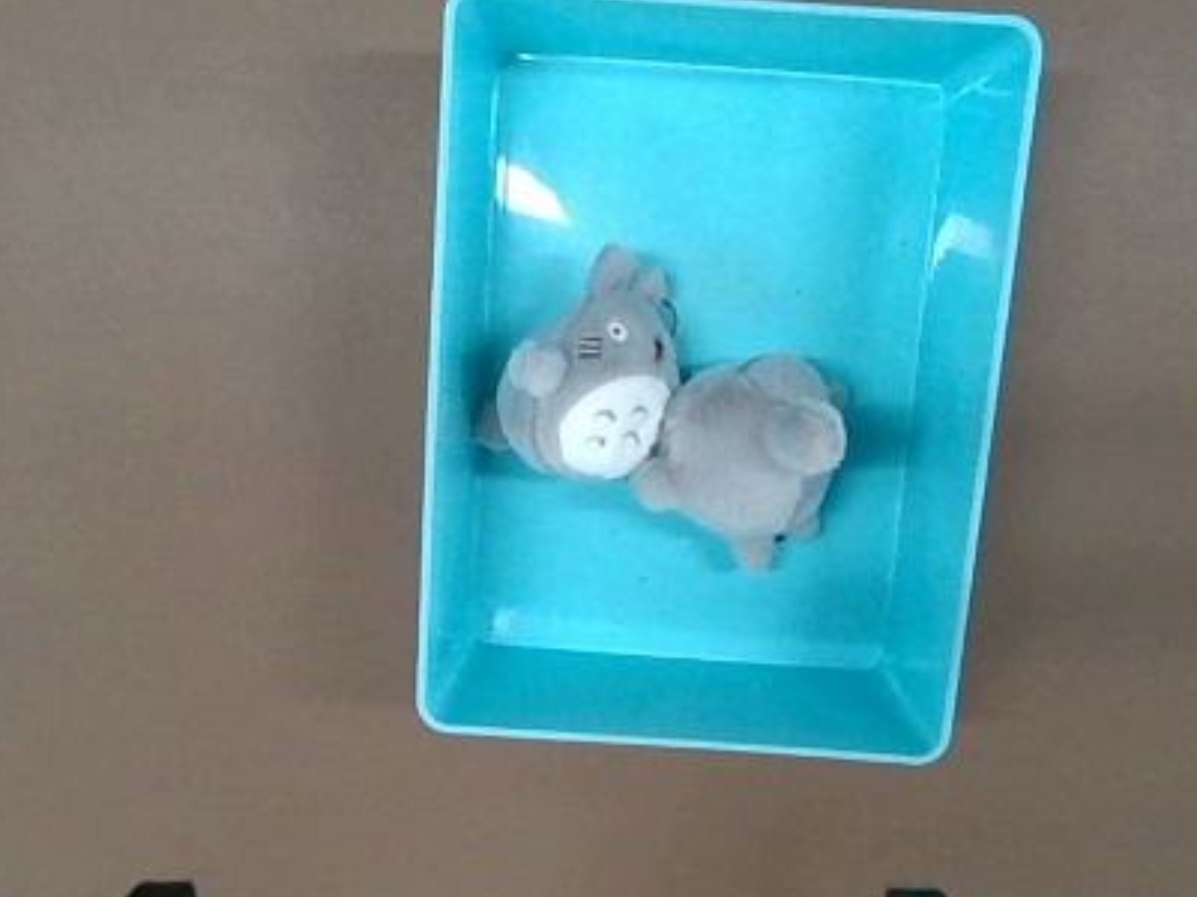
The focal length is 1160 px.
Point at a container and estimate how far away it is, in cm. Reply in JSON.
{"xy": [815, 162], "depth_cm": 57.1}
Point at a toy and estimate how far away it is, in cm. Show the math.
Pixel: (746, 458)
Opposite edges: (706, 528), (807, 366)
Apparent size = √((807 − 706)² + (528 − 366)²) = 191 px
True size ≈ 8.9 cm
Depth = focal length × true size ÷ apparent size = 1160 × 8.9 ÷ 191 = 54.1 cm
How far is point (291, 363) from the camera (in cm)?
59.0
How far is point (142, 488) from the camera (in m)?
0.603
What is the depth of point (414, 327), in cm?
58.7
